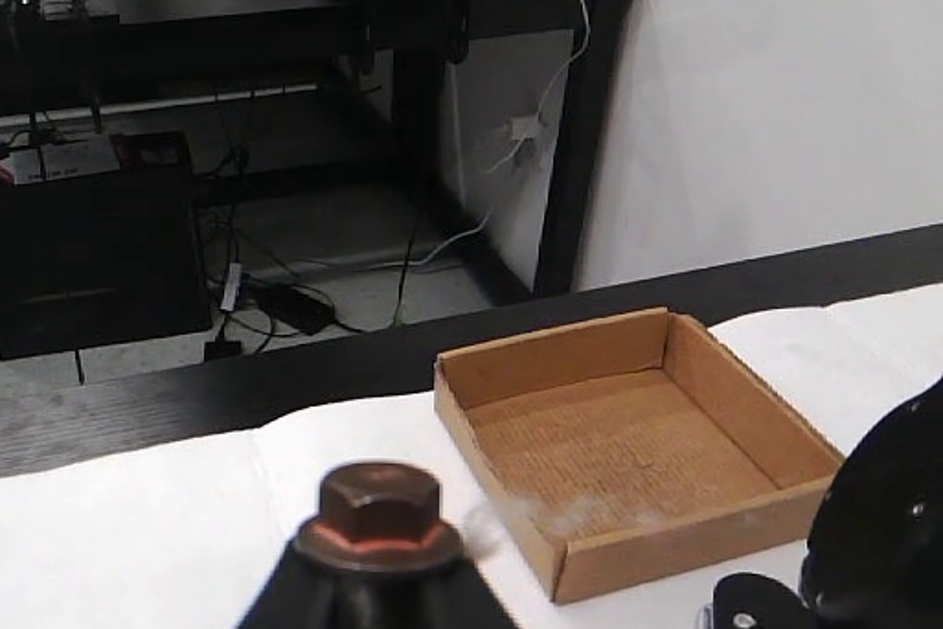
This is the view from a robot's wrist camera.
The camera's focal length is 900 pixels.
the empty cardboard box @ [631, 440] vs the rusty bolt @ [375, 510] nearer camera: rusty bolt
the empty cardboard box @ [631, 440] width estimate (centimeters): 17.1
